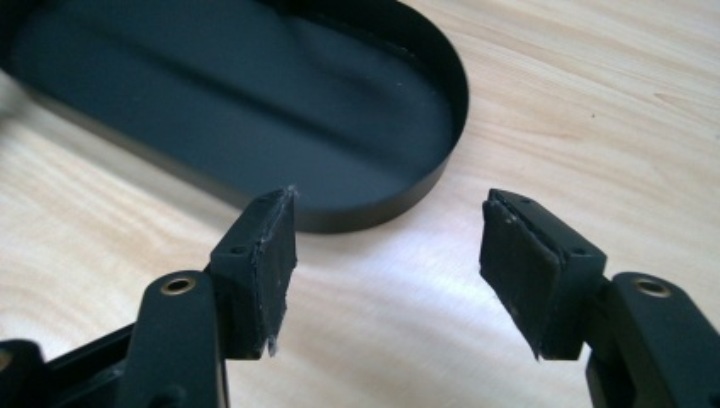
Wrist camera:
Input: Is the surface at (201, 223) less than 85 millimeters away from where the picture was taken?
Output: no
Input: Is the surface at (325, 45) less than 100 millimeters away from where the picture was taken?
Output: no
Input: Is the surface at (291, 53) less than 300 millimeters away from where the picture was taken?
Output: yes
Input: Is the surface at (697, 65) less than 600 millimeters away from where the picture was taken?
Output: yes
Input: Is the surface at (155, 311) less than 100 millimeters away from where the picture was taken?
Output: yes
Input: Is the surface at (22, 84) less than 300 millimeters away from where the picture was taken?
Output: yes
